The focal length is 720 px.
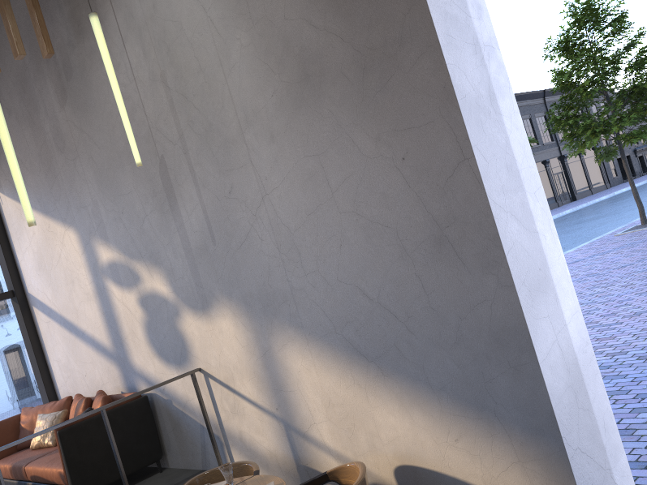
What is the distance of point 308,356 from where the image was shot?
4636mm

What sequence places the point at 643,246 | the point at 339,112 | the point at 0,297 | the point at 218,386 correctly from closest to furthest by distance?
the point at 339,112 → the point at 218,386 → the point at 0,297 → the point at 643,246

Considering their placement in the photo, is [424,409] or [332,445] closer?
[424,409]

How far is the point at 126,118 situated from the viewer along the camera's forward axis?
4.59 m

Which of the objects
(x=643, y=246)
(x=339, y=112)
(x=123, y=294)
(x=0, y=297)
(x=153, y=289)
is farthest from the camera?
(x=643, y=246)

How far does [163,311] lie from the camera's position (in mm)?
5854

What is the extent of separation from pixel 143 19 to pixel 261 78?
4.37 ft

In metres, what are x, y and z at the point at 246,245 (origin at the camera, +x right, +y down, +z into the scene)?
(-0.52, 0.02, 4.85)

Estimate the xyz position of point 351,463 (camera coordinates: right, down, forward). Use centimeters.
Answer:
(17, 130, 421)

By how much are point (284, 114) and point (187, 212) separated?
1.36 meters

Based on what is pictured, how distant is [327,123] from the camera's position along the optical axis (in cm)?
406

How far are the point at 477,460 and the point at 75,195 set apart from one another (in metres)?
4.41

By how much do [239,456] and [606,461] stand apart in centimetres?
285

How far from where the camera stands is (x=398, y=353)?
13.3 ft

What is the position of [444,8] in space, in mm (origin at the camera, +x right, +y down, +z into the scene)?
(586, -1135, 3497)

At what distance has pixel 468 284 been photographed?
11.8 ft

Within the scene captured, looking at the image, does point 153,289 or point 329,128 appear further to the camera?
point 153,289

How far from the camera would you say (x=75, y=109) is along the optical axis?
617cm

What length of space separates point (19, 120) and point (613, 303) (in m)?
8.36

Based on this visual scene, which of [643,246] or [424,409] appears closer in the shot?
[424,409]

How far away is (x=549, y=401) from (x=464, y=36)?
5.96 ft

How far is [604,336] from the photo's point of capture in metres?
8.79

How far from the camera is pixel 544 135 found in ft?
161
